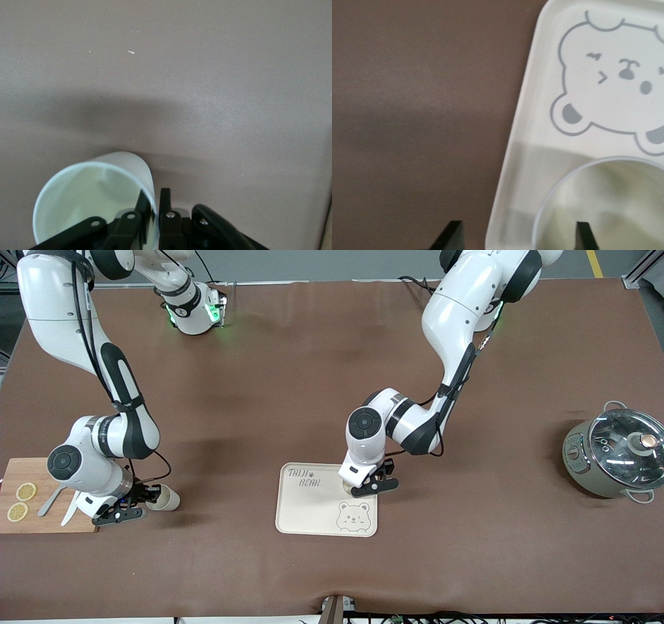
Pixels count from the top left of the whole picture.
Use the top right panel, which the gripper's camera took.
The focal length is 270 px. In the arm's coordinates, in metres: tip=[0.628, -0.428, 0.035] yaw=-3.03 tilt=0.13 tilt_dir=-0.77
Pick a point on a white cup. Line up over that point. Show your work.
White cup: pixel (624, 228)
Where the gripper would land: (525, 224)
Gap right in the image ≈ 0.071 m
Gap up in the image ≈ -0.001 m
Image right, in the arm's axes = (cos(yaw), sin(yaw)) = (cos(-3.03), sin(-3.03)) = (-0.994, -0.111)
Image up, in the arm's axes = (-sin(yaw), cos(yaw)) = (0.111, -0.994)
Move = gap right × image right + gap up × image up = 0.071 × (-0.994, -0.111) + (-0.001) × (0.111, -0.994) = (-0.071, -0.007) m
Goal = tip + move = (0.628, -0.428) + (-0.071, -0.007) = (0.557, -0.435) m
Length of the move = √((-0.071)² + (-0.007)²) = 0.071 m
Lined up already (within 0.02 m)? 0.071 ≥ 0.02, so no
